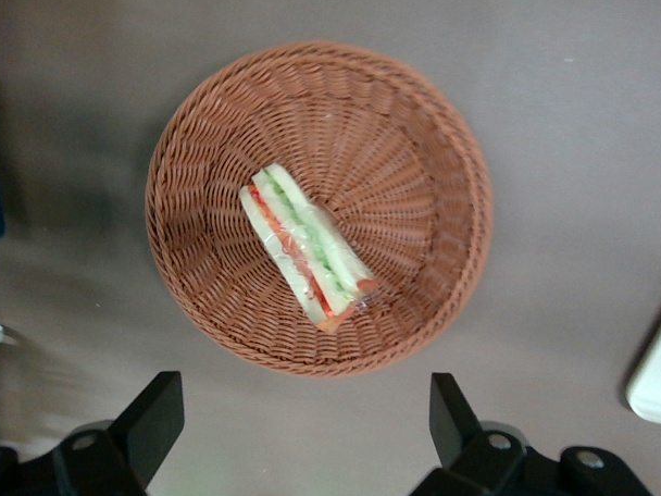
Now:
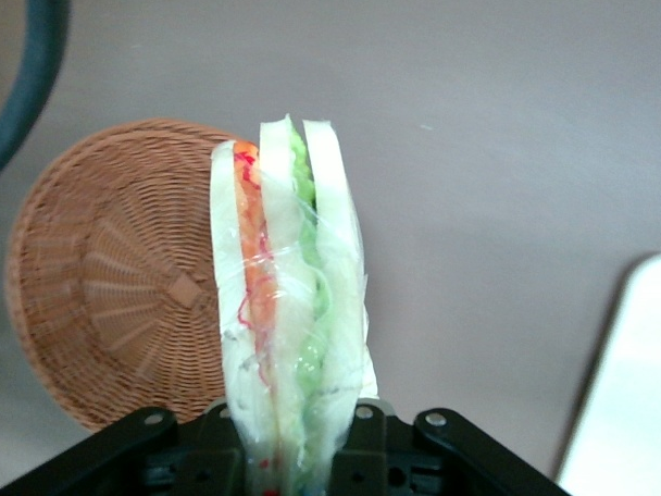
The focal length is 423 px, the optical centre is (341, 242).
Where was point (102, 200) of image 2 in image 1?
[233, 126]
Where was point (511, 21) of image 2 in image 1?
out of view
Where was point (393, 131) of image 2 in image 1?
[535, 63]
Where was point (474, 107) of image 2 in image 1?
[619, 40]
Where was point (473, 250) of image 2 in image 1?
[593, 183]
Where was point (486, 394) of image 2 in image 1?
[582, 310]
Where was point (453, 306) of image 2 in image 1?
[566, 234]
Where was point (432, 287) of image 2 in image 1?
[549, 217]
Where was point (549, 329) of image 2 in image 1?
[648, 254]
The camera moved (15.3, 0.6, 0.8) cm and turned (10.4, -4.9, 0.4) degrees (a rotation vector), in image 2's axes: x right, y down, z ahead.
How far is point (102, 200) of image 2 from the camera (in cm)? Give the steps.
In image 1: (233, 126)
Lens distortion: small
Corrected for the turn = (233, 126) rotated by (-10.4, 4.9, -0.4) degrees = (273, 207)
Parallax in x = 273 − 102 = 171 px
Pixels from centre = 273 − 341 = -68 px
Depth = (focal length × move right − pixels from centre × move ahead) ÷ parallax = (423 × 15.3 − (-68) × 0.8) ÷ 171 = (6471.9 − (-54.4)) ÷ 171 = 6526.3 ÷ 171 = 38.2 cm
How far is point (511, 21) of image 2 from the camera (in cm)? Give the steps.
In image 1: out of view, so can't triangulate
Estimated depth ≈ 33.7 cm
